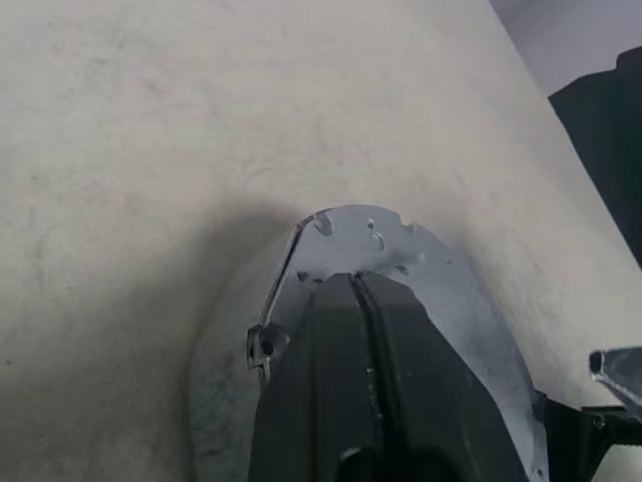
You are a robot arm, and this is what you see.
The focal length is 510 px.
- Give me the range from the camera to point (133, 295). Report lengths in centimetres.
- 10.4 cm
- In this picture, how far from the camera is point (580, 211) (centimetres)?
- 42.3 cm
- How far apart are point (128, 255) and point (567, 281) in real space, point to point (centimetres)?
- 27.2 cm
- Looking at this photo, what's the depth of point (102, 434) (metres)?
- 0.088 m
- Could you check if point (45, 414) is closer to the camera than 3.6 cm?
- no
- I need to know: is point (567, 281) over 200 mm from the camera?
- yes
